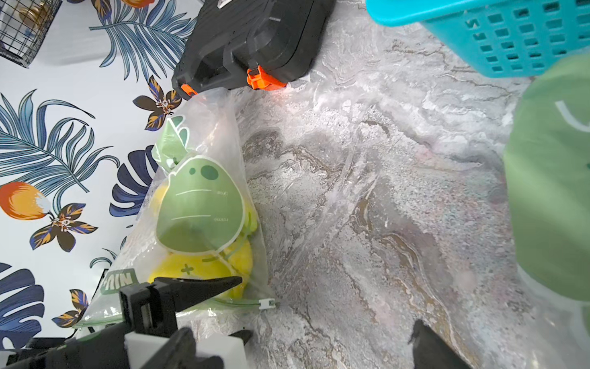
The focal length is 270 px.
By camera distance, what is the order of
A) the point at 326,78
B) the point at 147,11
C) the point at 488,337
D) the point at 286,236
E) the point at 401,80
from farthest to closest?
1. the point at 147,11
2. the point at 326,78
3. the point at 286,236
4. the point at 401,80
5. the point at 488,337

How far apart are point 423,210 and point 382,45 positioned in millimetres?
184

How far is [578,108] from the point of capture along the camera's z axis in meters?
0.108

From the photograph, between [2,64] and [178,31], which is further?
[178,31]

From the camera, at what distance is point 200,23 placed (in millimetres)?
568

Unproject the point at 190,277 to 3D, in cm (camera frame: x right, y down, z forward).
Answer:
(-9.8, 8.2, 25.7)

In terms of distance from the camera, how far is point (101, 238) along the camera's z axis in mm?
731

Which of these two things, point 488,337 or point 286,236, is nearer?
point 488,337

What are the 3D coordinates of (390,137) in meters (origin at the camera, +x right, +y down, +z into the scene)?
(0.088, -0.040, 0.245)

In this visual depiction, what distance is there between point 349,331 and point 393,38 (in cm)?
27.1

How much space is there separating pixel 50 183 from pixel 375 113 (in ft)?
2.490

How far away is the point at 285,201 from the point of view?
0.317 m

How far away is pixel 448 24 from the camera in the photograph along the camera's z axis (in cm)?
14.4

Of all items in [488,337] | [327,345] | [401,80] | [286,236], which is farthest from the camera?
[286,236]

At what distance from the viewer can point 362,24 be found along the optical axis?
32.8cm

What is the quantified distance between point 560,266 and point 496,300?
0.235 feet

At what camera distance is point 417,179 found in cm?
21.2

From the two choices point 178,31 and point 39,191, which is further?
point 178,31

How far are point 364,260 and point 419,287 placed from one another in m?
0.047

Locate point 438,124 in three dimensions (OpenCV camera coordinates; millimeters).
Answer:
(118, -45, 217)

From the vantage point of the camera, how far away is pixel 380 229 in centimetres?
21.9

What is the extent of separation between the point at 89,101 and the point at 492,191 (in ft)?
2.690

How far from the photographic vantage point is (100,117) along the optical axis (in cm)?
69.0
